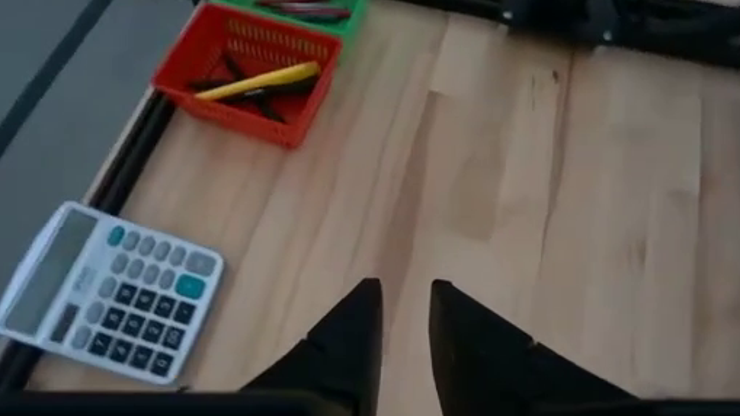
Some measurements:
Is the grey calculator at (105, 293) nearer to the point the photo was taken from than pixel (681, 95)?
yes
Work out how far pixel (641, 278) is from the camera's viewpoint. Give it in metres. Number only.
0.414
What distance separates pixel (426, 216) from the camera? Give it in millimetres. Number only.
440
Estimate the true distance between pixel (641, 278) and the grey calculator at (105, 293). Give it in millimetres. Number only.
461
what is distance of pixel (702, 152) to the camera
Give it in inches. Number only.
18.5
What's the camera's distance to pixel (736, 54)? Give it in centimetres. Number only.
50.5
